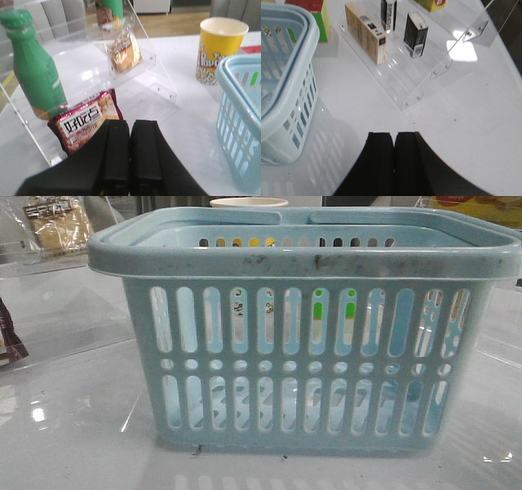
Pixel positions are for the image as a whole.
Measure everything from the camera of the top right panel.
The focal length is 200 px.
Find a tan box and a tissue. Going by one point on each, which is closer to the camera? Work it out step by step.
Tan box: pixel (365, 32), depth ≈ 46.5 cm
Tissue: pixel (415, 39), depth ≈ 37.7 cm
Comparison: 37.7 < 46.5
Closer: tissue
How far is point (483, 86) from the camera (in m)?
0.489
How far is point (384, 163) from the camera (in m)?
0.086
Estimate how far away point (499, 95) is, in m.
0.477
